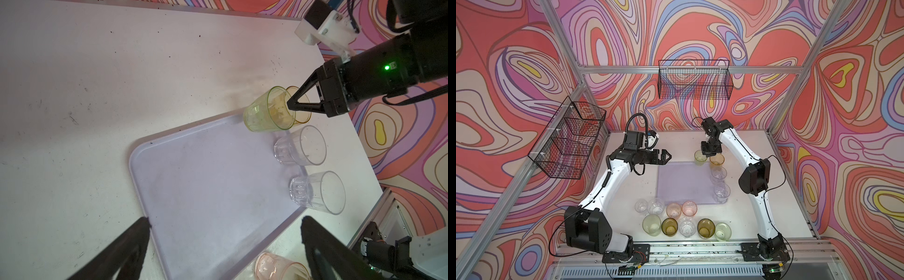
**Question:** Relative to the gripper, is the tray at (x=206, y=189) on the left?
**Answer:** Yep.

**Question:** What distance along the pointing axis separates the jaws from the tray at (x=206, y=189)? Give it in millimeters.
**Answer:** 171 millimetres.

